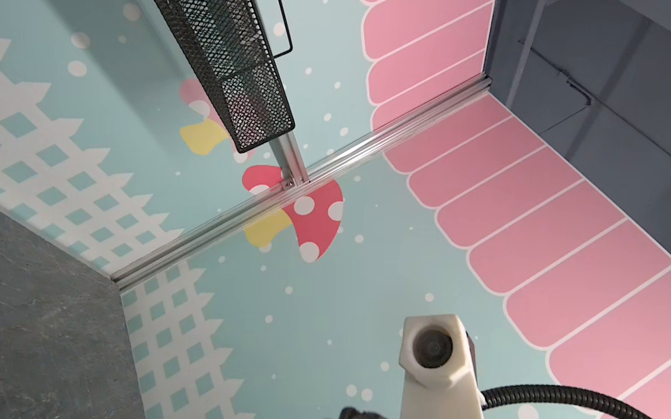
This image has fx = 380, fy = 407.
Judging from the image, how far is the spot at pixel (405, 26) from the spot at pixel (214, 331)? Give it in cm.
Approximately 66.1cm.
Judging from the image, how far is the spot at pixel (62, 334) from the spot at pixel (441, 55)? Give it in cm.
Approximately 83.6cm.
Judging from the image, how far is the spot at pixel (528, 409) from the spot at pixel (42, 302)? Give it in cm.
Approximately 73.9cm.
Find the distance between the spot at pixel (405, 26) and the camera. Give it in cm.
Approximately 73.3cm.
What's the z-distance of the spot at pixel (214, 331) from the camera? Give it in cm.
Approximately 73.3cm.
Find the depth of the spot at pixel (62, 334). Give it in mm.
Approximately 533mm.
